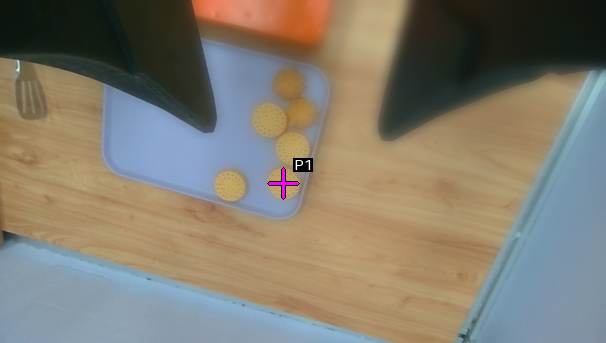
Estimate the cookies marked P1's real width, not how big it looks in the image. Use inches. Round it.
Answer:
about 2 inches
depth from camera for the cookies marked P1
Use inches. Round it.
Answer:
about 17 inches
